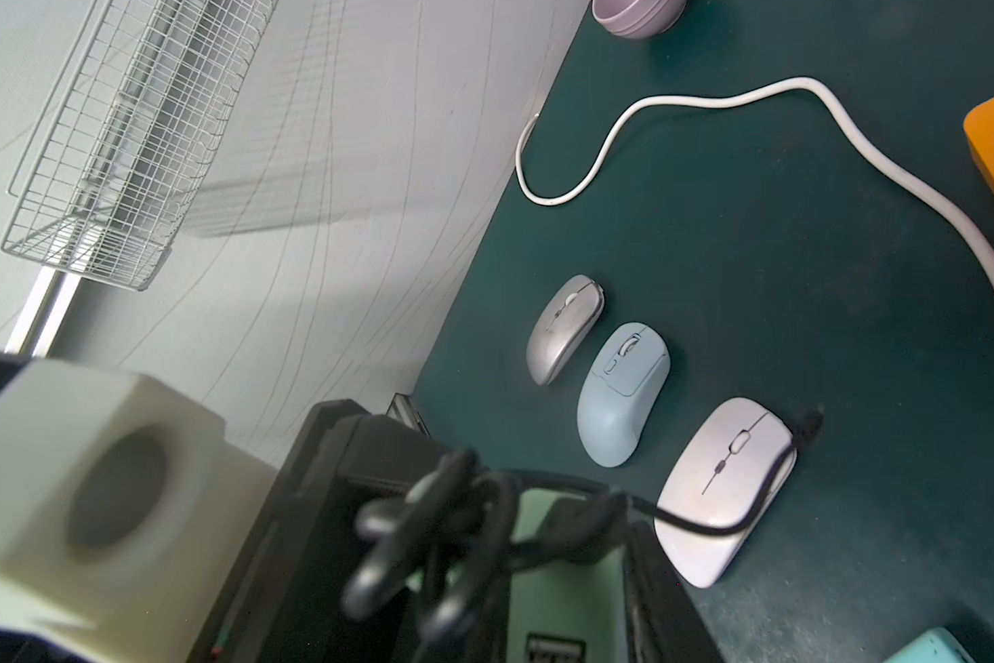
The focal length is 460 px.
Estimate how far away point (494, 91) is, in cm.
66.6
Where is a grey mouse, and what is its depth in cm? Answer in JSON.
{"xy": [572, 309], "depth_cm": 43.9}
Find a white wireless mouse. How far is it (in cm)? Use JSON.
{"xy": [717, 476], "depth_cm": 28.4}
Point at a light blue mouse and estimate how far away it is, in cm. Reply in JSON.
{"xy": [631, 365], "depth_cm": 35.3}
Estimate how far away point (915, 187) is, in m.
0.27
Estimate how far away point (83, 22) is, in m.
0.42
